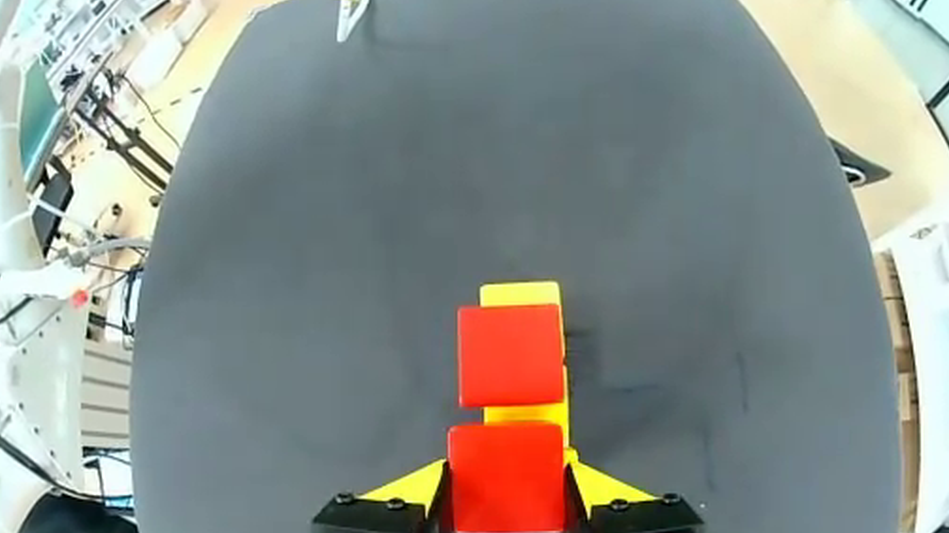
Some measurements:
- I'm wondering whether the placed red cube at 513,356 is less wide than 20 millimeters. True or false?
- False
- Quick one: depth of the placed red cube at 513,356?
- 114 millimeters
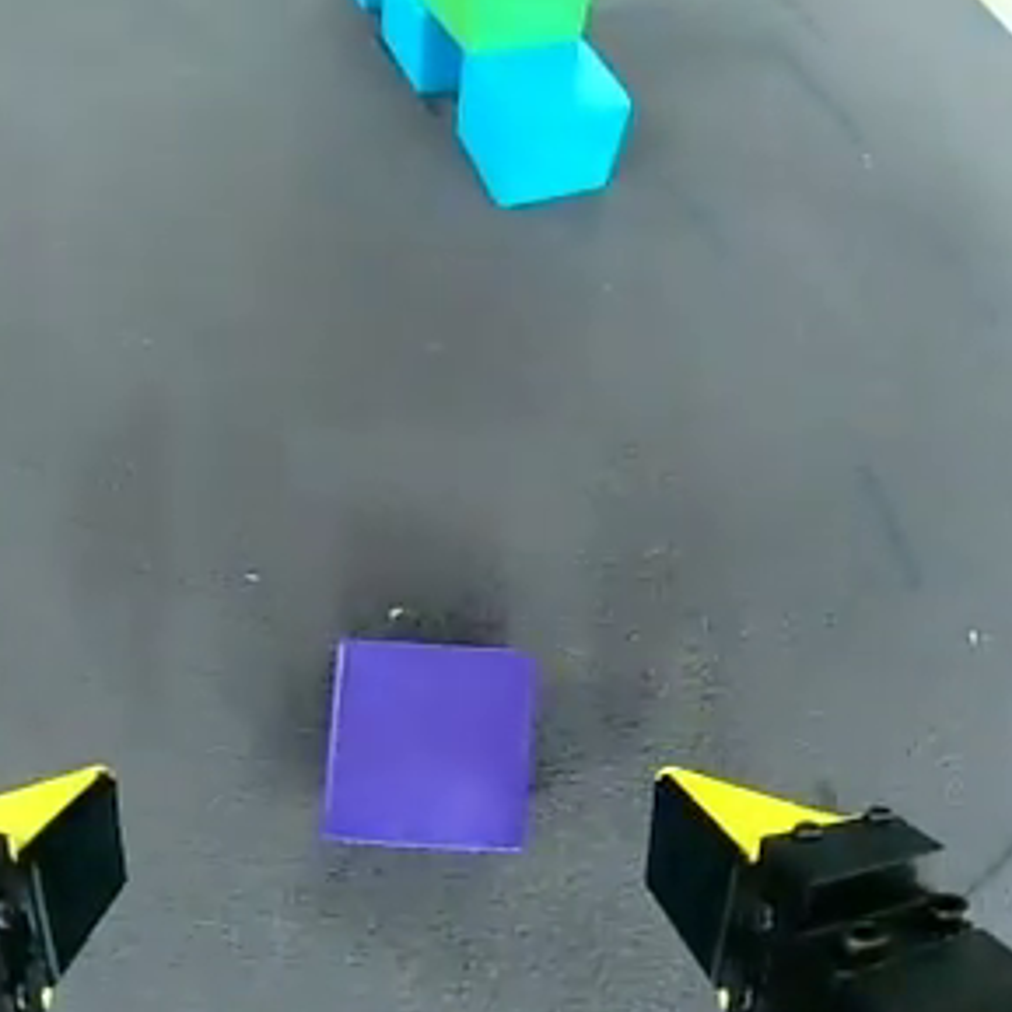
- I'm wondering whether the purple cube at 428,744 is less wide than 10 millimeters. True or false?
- False
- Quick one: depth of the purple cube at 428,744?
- 102 millimeters
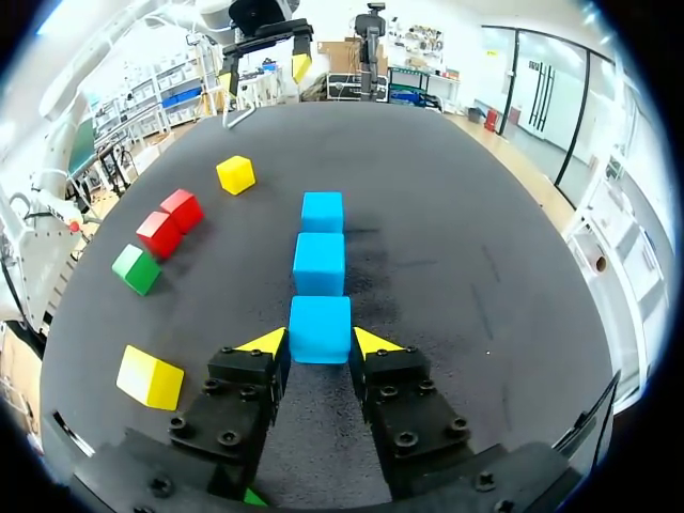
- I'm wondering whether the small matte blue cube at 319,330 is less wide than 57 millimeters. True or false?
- True
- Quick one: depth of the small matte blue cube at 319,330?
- 104 millimeters
